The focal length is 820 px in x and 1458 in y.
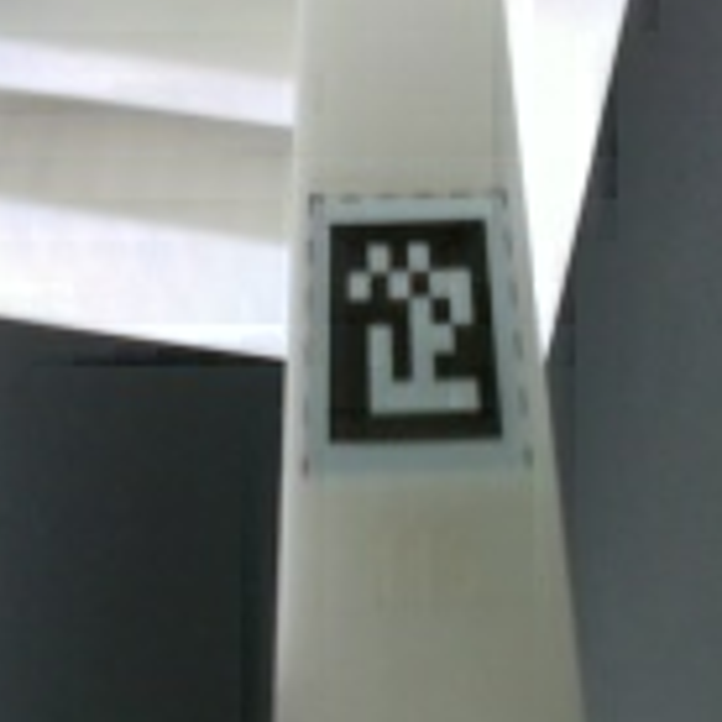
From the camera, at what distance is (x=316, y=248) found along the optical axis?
3.74 inches

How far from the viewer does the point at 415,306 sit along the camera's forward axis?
92 mm

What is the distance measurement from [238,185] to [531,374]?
0.387ft

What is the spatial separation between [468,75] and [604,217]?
0.126 meters

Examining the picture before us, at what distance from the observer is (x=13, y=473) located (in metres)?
0.260

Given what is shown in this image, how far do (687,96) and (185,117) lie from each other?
12.3 cm

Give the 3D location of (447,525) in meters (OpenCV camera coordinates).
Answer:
(0.009, 0.009, 0.083)

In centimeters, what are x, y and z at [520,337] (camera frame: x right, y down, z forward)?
(1.8, -0.1, 9.0)

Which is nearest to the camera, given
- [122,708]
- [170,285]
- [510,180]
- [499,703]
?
[499,703]

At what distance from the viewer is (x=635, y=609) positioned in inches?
11.21

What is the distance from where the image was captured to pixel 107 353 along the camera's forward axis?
9.44 inches

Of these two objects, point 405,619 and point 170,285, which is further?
point 170,285

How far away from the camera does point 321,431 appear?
0.087 m

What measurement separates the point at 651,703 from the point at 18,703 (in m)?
0.237

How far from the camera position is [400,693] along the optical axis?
7.8 cm

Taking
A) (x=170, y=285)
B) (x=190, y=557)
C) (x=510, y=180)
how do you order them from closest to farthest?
(x=510, y=180) < (x=170, y=285) < (x=190, y=557)

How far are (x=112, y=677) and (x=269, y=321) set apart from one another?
14.4 cm

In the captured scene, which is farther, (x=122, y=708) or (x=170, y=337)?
(x=122, y=708)

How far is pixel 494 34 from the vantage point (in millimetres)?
106

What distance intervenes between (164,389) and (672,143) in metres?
0.146

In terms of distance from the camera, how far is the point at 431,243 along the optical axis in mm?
95

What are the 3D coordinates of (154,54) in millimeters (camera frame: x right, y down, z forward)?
(-42, -35, 168)

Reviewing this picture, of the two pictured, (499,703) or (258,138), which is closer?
(499,703)
